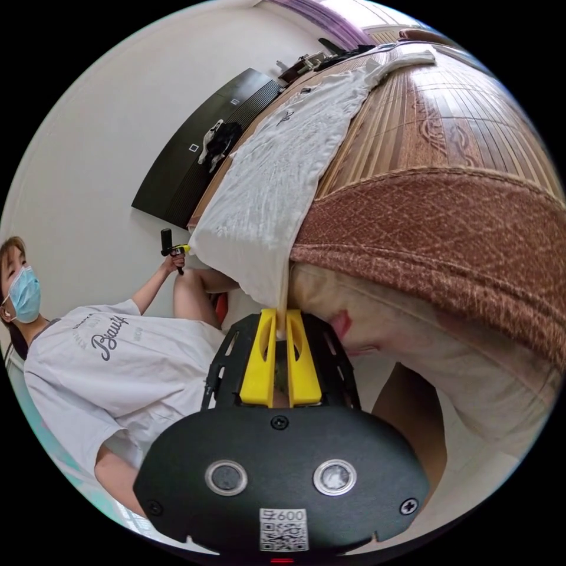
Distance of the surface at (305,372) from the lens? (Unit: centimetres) 6.9
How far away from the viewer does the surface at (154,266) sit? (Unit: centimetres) 138.7
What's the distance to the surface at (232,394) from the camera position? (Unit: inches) 2.3
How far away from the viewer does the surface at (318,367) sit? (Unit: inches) 2.8
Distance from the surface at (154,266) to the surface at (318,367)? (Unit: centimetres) 189.4
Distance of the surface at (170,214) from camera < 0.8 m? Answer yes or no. No.
